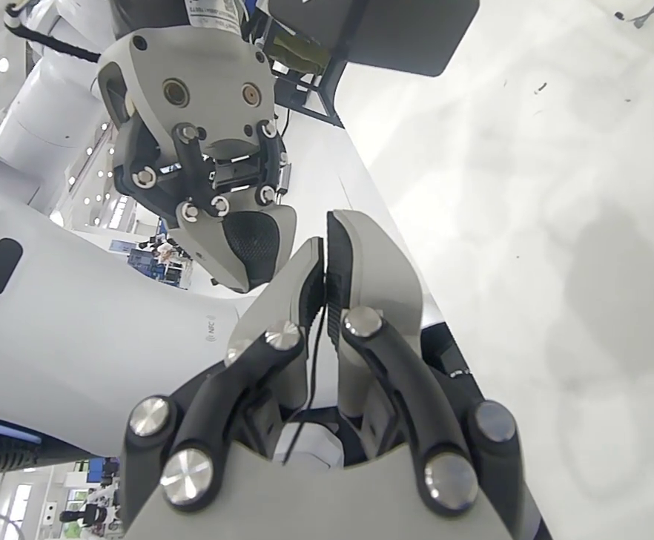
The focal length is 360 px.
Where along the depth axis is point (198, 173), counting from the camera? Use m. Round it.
about 0.14 m
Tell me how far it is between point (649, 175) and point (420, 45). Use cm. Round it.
about 21 cm
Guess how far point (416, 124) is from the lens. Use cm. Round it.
about 43 cm
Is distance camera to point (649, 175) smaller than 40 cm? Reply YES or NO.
YES
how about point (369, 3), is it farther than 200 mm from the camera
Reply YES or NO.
NO
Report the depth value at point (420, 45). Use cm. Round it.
about 10 cm
